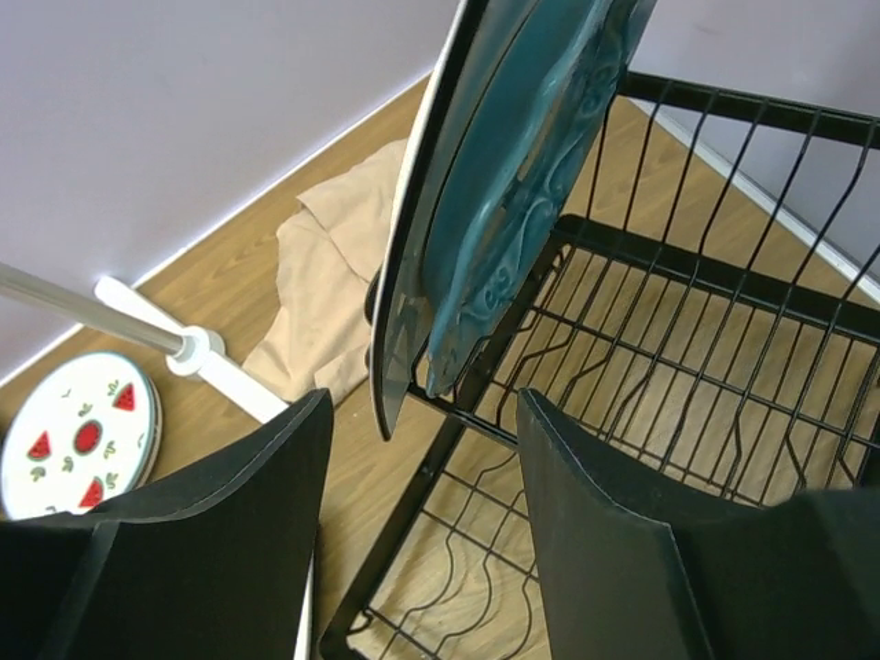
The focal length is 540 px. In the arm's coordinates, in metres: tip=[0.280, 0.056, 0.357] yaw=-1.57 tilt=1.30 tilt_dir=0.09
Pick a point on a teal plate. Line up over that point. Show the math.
Teal plate: at (524, 81)
Going straight down, the gripper lands at: (560, 513)
Gap right in the picture ≈ 0.041 m, after correcting for the viewing angle (in raw pixels, the point is left of the landing spot)
Gap up in the picture ≈ 0.064 m
Picture right, in the arm's axes = (cos(yaw), sin(yaw)) = (cos(-1.57), sin(-1.57)) = (0.001, -1.000)
Picture up, in the arm's axes = (-sin(yaw), cos(yaw)) = (1.000, 0.001)
Move = gap right × picture right + gap up × picture up = 0.041 × (0.001, -1.000) + 0.064 × (1.000, 0.001) = (0.064, -0.041) m
New position = tip + move = (0.280, 0.056) + (0.064, -0.041) = (0.344, 0.015) m
Length of the move = √(0.064² + (-0.041)²) = 0.076 m
Lined up to begin with (within 0.02 m)? 0.076 ≥ 0.02, so no
